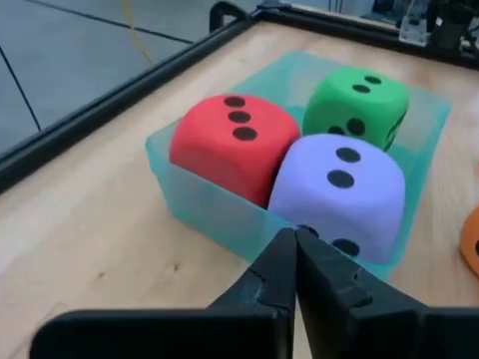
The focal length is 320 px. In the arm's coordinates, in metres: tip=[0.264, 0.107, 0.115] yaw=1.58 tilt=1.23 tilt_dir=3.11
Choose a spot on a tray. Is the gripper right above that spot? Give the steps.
Tray: at (204, 197)
Where the gripper would land: below the image
Error right in the image ≈ -0.045 m
Error up in the image ≈ 0.092 m
Image right, in the arm's axes = (cos(yaw), sin(yaw)) = (cos(1.58), sin(1.58)) = (-0.009, 1.000)
Image up, in the arm's axes = (-sin(yaw), cos(yaw)) = (-1.000, -0.009)
Move = error right × image right + error up × image up = -0.045 × (-0.009, 1.000) + 0.092 × (-1.000, -0.009) = (-0.092, -0.046) m
Target = tip + move = (0.264, 0.107) + (-0.092, -0.046) = (0.172, 0.061) m
Distance to move = √((-0.092)² + (-0.046)²) = 0.103 m
Lined up (within 0.02 m)? 0.103 ≥ 0.02, so no
